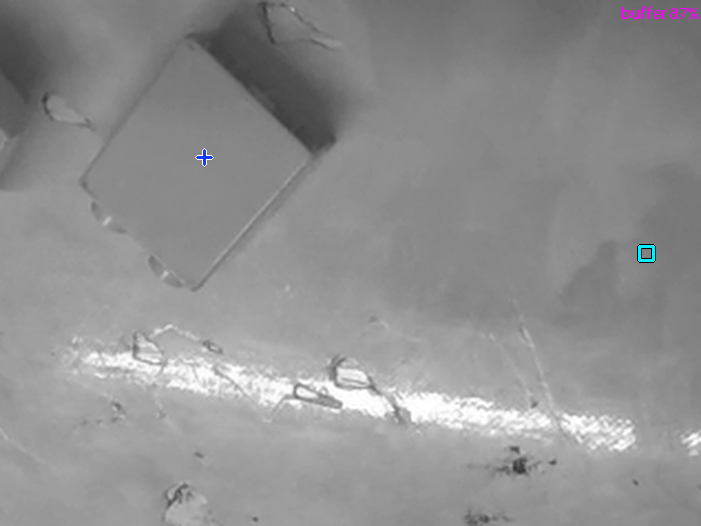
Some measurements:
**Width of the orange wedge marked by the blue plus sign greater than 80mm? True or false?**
False

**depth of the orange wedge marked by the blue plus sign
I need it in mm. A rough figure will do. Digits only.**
161

